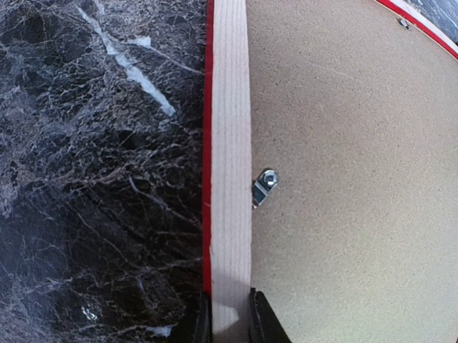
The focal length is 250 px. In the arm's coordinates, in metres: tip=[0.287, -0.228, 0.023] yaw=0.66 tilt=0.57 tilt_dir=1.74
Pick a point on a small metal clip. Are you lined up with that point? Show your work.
Small metal clip: pixel (266, 181)
Going straight down, the gripper lands at: (222, 294)
Offset right in the image ≈ 0.021 m
Offset up in the image ≈ 0.051 m
Image right, in the arm's axes = (cos(yaw), sin(yaw)) = (cos(0.66), sin(0.66)) = (0.790, 0.613)
Image up, in the arm's axes = (-sin(yaw), cos(yaw)) = (-0.613, 0.790)
Move = offset right * image right + offset up * image up = 0.021 * (0.790, 0.613) + 0.051 * (-0.613, 0.790) = (-0.015, 0.053) m
New position = tip + move = (0.287, -0.228) + (-0.015, 0.053) = (0.272, -0.175) m
Distance to move = sqrt((-0.015)^2 + 0.053^2) = 0.055 m
Lined up (within 0.02 m)? 0.055 >= 0.02, so no
